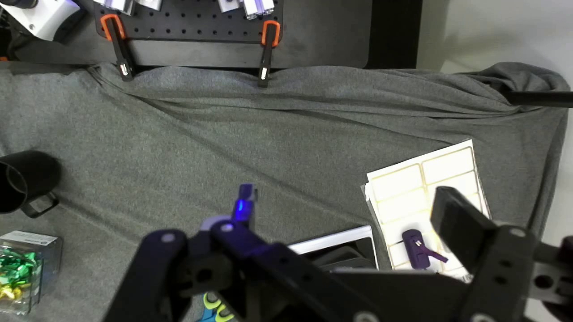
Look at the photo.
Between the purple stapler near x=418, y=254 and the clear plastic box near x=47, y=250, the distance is 69.4 centimeters.
